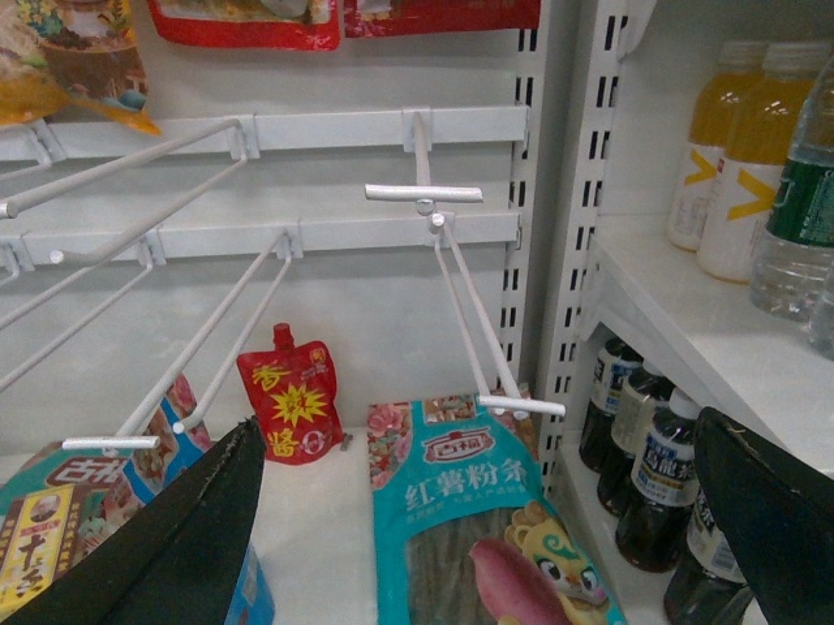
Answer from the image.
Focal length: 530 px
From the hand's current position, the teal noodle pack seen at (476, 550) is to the right.
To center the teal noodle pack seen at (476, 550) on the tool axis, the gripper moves 36 millimeters to the right and 327 millimeters down.
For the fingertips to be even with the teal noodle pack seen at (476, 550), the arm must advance 216 millimeters.
